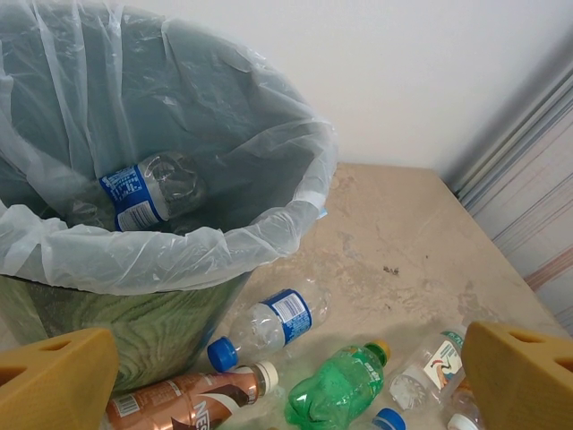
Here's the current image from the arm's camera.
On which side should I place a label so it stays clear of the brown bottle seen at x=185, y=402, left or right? Right.
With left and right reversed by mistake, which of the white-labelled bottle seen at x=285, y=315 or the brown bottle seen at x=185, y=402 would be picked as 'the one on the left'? The white-labelled bottle.
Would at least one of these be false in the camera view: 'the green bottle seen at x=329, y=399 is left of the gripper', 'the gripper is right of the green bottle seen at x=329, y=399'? Yes.
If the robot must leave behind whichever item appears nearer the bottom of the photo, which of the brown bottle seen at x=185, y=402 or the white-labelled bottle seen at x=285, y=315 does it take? The white-labelled bottle.
